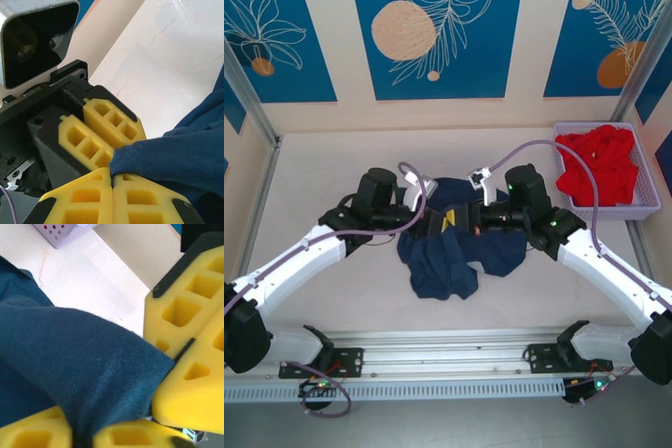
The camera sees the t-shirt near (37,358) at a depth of 8 cm.
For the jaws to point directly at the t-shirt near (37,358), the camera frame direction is up.
